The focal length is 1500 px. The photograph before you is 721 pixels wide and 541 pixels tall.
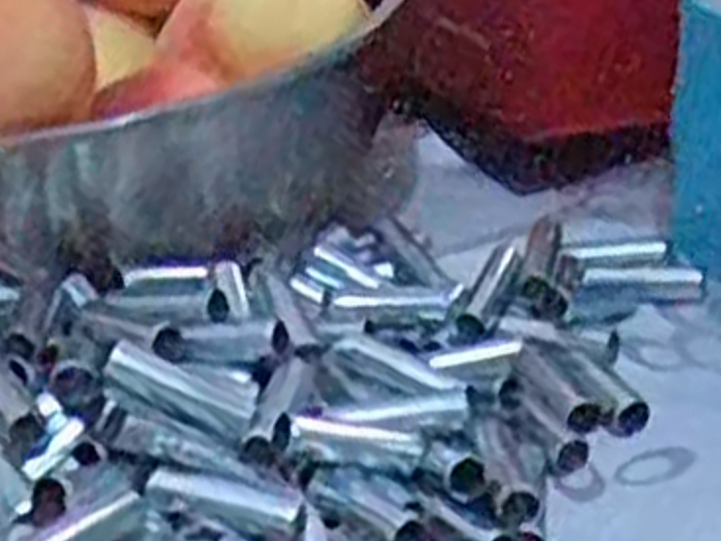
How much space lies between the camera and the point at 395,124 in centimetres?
62.1

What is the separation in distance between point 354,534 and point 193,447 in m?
0.045

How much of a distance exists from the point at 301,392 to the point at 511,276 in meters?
0.096

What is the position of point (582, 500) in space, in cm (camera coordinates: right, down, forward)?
(5.9, 6.2, 39.9)

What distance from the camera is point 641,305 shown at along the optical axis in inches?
18.56

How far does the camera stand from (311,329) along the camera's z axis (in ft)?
1.435

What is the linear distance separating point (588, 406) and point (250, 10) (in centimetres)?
20.9

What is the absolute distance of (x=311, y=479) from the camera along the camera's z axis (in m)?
0.387

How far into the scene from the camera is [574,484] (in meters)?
0.403

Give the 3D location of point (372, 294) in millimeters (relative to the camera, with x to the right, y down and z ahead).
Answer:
(4, 7, 474)

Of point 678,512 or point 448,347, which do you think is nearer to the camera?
point 678,512

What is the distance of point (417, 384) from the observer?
1.373 ft

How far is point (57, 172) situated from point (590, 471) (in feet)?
0.649

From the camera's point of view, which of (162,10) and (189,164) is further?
(162,10)

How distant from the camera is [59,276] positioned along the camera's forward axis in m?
0.489

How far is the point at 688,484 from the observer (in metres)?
0.392

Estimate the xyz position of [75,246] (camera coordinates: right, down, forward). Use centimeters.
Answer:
(-9.0, -0.7, 49.0)

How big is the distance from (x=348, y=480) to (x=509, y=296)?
114 millimetres

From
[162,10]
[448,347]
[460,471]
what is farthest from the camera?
[162,10]

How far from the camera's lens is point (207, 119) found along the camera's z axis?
0.486 metres

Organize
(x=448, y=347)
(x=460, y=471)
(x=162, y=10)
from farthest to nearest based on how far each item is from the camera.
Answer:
(x=162, y=10) > (x=448, y=347) > (x=460, y=471)

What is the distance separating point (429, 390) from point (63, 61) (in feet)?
0.512
